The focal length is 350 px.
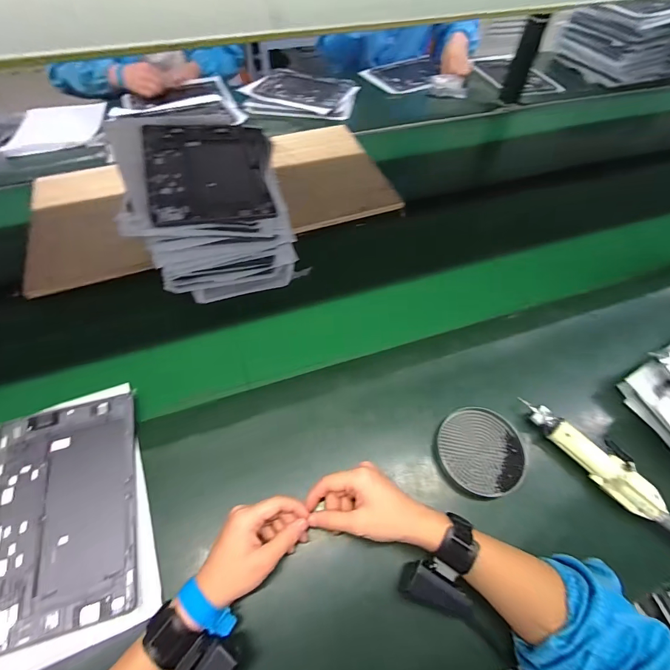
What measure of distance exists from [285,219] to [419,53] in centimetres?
113.6

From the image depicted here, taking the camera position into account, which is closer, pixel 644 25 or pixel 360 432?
pixel 360 432

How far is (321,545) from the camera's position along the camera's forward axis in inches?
16.59

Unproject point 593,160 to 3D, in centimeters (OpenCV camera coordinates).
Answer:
(82.1, -55.4, 112.5)

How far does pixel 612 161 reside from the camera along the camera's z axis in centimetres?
108.2

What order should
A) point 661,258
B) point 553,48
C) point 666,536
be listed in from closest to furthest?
point 666,536 < point 661,258 < point 553,48

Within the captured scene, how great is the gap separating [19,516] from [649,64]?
1.729m

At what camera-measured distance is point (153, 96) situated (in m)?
0.973

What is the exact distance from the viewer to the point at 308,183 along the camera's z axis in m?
0.728

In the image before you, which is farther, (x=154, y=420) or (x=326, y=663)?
(x=154, y=420)

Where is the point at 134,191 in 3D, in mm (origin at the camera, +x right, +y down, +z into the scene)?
(-276, -197, 487)

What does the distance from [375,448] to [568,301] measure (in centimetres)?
42.9

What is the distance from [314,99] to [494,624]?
3.771 feet

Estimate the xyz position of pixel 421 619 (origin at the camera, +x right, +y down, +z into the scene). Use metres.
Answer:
(0.098, 0.324, 0.403)

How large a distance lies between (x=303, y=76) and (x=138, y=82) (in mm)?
454

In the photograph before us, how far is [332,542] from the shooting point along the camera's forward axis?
1.380 feet

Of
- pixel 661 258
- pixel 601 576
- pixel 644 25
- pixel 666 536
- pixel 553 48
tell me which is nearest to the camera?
pixel 601 576

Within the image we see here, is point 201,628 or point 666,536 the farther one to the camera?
point 666,536

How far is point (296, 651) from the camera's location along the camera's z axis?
0.389 meters

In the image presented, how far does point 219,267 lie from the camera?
567 mm

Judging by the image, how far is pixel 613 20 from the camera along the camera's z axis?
3.210 ft

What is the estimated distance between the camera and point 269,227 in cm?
53.8

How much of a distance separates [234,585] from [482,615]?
264 millimetres
